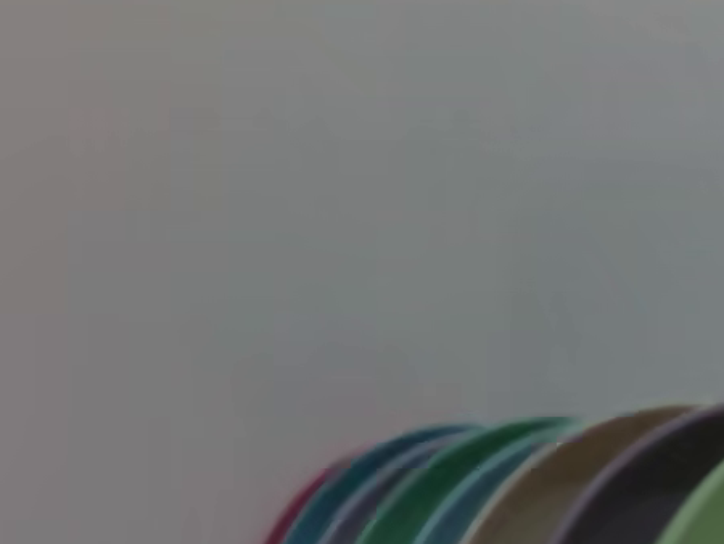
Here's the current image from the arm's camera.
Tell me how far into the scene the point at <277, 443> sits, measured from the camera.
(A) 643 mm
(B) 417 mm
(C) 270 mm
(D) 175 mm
(B) 417 mm
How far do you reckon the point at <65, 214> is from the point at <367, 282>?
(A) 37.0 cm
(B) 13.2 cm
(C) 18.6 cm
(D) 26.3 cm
(B) 13.2 cm
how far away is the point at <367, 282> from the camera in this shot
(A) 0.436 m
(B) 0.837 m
(A) 0.436 m
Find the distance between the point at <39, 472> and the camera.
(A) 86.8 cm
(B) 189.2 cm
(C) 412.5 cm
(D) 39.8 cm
(D) 39.8 cm
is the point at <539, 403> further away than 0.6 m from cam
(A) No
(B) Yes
(A) No
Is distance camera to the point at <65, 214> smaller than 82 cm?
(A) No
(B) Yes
(B) Yes
